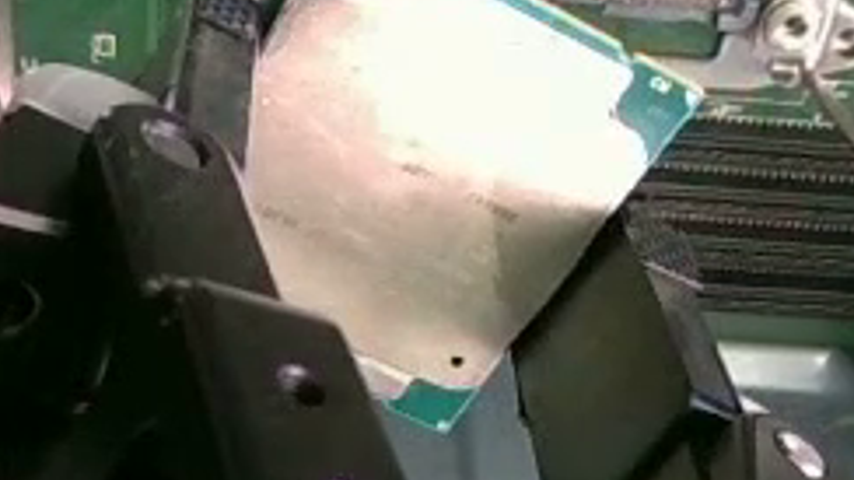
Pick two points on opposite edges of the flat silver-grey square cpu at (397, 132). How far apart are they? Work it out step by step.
Real span ≈ 4.3 cm
Edges: (267, 31), (570, 268)
Span in pixels = sqrt((570 - 267)^2 + (268 - 31)^2) = 385 px
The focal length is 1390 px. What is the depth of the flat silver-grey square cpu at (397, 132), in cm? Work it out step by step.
Distance = focal length * real span / span in pixels = 1390 * 4.3 / 385 = 15.5 cm
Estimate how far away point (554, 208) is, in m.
0.151
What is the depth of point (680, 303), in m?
0.140
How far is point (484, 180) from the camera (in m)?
0.150
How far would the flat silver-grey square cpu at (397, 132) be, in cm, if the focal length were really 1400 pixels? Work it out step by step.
Distance = focal length * real span / span in pixels = 1400 * 4.3 / 385 = 15.6 cm
